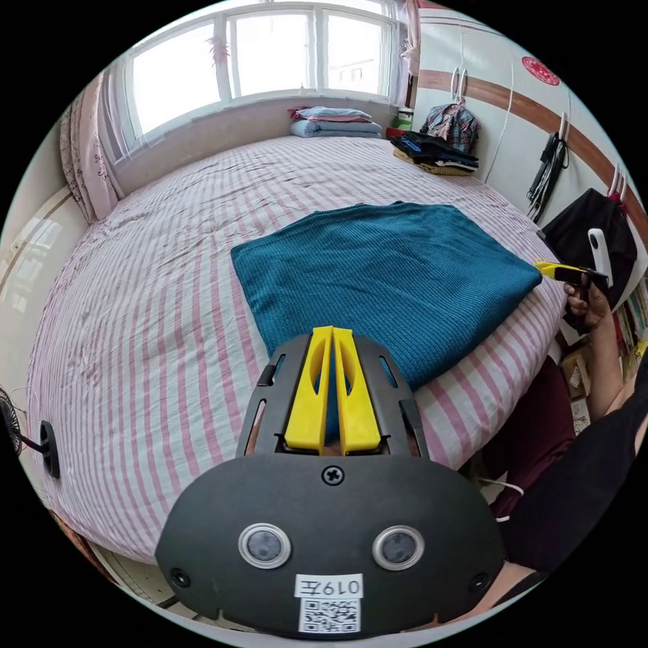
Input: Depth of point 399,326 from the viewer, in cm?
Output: Maybe 23.2 cm.
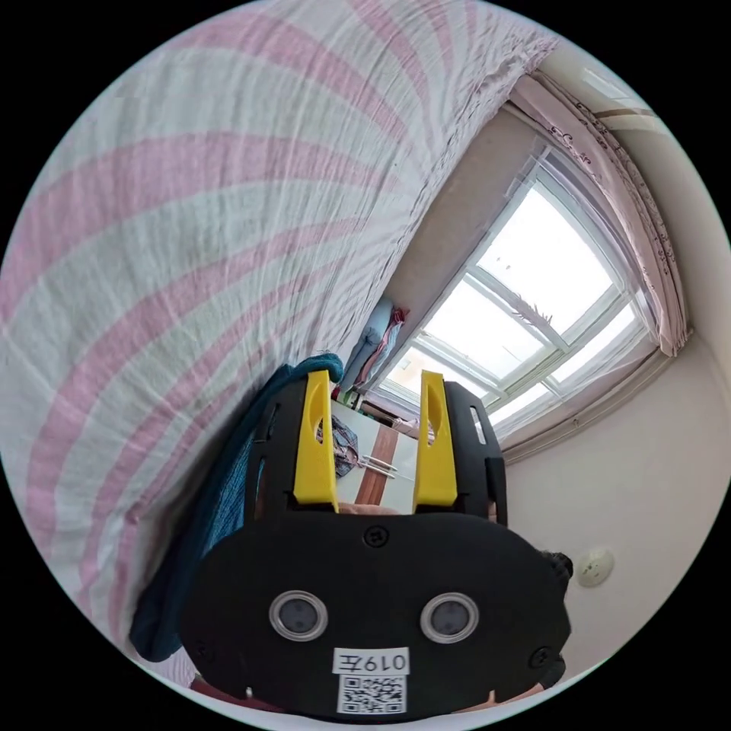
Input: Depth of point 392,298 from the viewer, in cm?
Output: Maybe 176.7 cm.
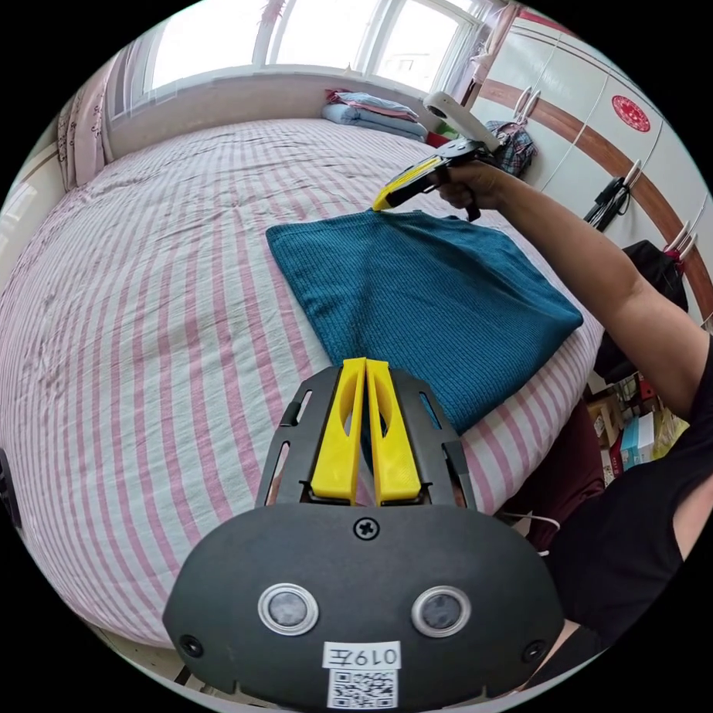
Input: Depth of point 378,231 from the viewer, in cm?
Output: Maybe 32.7 cm.
